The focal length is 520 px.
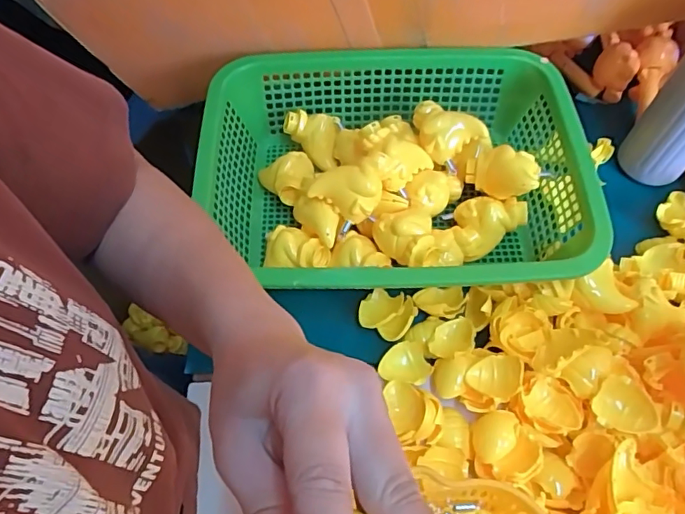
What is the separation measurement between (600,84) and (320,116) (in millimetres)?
324

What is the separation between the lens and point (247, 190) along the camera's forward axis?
53.9 centimetres

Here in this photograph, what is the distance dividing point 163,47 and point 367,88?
217 millimetres

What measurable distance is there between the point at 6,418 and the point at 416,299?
0.348 metres

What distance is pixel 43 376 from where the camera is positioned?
0.217 meters

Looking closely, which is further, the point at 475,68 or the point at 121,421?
the point at 475,68

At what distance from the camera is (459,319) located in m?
0.464

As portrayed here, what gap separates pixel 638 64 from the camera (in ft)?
1.835

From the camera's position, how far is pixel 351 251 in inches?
18.98

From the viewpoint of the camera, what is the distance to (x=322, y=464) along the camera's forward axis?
6.30 inches

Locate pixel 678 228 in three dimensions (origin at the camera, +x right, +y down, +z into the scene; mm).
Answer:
(323, -28, 498)

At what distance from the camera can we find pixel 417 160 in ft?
1.668

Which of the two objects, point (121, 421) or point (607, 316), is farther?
point (607, 316)

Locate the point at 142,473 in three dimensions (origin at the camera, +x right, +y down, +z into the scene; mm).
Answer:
(-105, 113, 271)

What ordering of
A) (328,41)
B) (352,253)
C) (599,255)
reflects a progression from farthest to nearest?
(328,41), (352,253), (599,255)

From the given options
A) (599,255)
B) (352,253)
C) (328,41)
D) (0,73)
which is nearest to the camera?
(0,73)

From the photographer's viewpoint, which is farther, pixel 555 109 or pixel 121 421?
pixel 555 109

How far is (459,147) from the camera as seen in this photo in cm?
51.1

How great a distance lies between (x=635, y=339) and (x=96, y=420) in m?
0.397

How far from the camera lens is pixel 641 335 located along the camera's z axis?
1.380ft

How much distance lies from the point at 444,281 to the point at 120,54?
1.365 feet

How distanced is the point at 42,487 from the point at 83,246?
14.8 cm

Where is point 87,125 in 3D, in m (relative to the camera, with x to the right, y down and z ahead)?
(-0.141, -0.073, 0.286)
